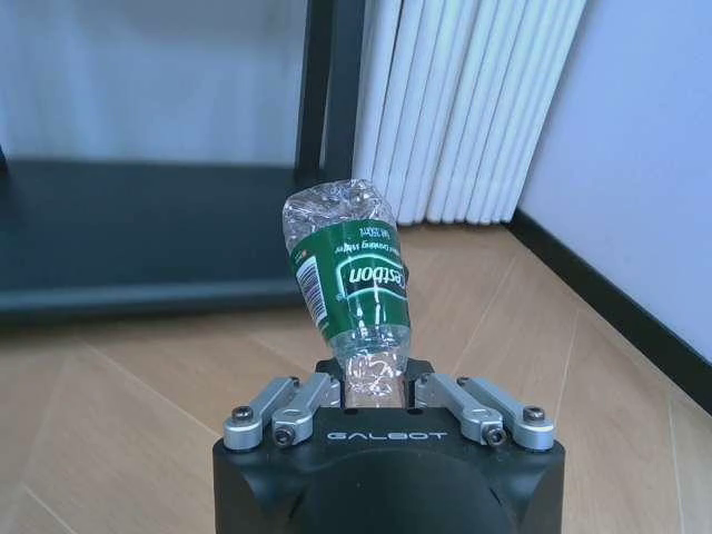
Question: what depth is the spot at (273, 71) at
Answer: The z-distance from the camera to the spot at (273, 71) is 810 millimetres.

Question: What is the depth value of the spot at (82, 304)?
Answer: Seen from the camera, the spot at (82, 304) lies at a depth of 492 millimetres.

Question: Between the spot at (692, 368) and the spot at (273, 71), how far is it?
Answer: The estimated distance from the spot at (692, 368) to the spot at (273, 71) is 845 millimetres.

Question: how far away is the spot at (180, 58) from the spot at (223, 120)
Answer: A straight line from the spot at (223, 120) to the spot at (180, 58) would be 124 millimetres long.

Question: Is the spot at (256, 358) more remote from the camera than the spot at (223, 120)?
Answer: no

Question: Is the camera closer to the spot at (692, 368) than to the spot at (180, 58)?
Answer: yes

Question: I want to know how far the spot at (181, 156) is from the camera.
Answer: The camera's distance to the spot at (181, 156) comes out to 843 millimetres.

